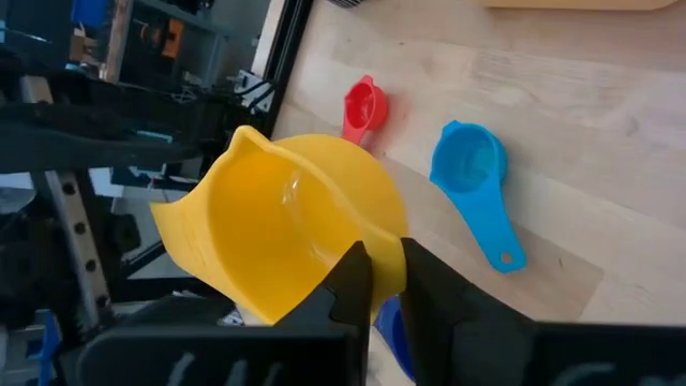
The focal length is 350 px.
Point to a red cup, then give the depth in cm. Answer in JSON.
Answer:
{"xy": [364, 107], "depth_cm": 44.6}

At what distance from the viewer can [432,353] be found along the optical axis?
0.219 feet

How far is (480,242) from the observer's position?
290 mm

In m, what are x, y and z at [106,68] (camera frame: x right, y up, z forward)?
(-1.525, 0.815, 2.201)

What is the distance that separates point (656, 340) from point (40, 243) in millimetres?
222

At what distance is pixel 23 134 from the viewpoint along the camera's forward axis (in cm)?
13.7

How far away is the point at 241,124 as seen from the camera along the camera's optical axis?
63.5cm

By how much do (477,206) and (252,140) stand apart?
23.3 centimetres

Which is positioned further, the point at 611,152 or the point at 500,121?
the point at 500,121

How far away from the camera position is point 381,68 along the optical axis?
17.75 inches

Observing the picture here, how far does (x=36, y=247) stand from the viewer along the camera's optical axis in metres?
0.166

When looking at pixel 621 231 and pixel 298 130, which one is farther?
pixel 298 130

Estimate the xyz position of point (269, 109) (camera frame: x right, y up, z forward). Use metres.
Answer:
(-0.138, 0.158, 0.642)

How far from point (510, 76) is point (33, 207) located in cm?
35.5

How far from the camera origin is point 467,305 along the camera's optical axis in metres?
0.065

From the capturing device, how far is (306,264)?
0.467ft

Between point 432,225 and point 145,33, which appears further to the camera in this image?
point 145,33

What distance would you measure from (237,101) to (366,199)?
0.608m
